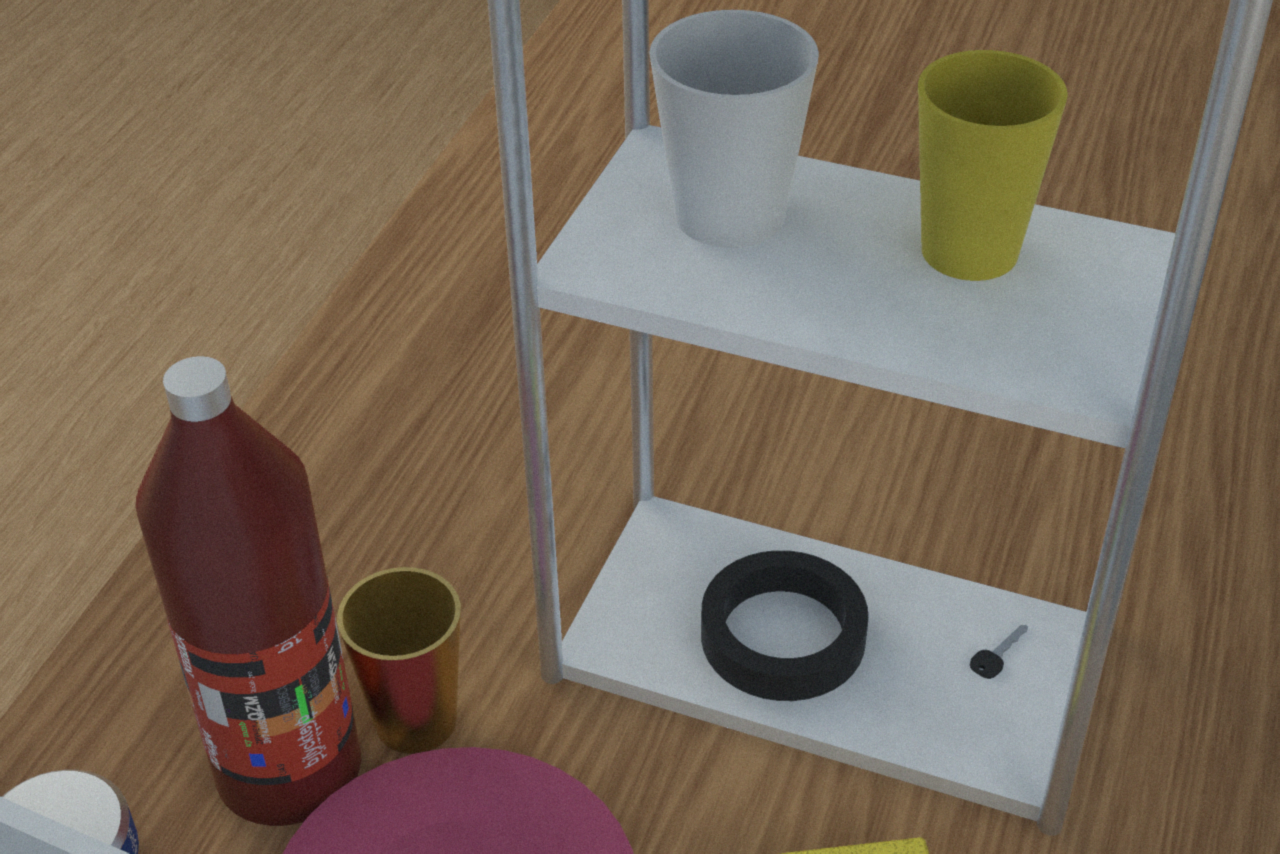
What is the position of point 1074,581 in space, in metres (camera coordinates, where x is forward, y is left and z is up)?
(1.181, -0.287, -0.102)

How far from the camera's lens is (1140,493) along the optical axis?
2.779ft

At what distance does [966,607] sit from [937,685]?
6.9 centimetres

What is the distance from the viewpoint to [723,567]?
3.857 feet

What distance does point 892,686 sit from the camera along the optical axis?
110.1 centimetres

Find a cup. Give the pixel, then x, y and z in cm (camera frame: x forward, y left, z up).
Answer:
(732, 134), at (87.7, -4.5, 14.4)

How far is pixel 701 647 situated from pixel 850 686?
9.7 cm

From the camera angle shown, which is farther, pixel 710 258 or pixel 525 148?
pixel 710 258

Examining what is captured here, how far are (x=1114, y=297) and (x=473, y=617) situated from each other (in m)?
0.476

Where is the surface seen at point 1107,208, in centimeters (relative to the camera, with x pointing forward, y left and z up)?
(148.7, -38.9, 18.2)

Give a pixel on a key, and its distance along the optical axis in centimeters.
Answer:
(995, 656), 111.3 centimeters

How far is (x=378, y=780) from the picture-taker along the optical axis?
3.458 ft

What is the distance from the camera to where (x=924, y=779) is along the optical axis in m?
1.057

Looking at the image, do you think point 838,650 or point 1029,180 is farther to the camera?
point 838,650

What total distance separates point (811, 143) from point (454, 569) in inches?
22.54

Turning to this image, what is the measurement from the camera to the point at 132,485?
2.387 metres

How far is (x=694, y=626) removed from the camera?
1.139m

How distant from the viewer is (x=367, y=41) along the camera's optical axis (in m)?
3.222
